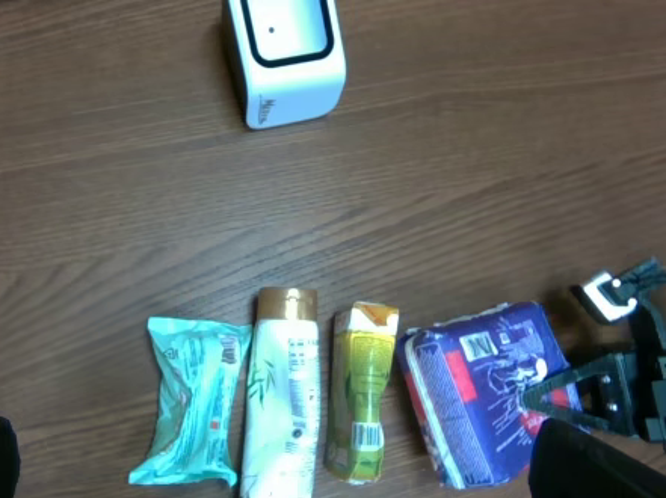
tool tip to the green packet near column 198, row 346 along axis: 25 cm
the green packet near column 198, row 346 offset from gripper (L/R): left 5 cm
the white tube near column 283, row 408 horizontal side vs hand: right
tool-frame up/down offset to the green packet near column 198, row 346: down 15 cm
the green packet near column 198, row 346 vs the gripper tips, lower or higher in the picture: higher
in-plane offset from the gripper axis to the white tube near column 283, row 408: right 1 cm, then down 18 cm
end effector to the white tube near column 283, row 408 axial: 22 cm
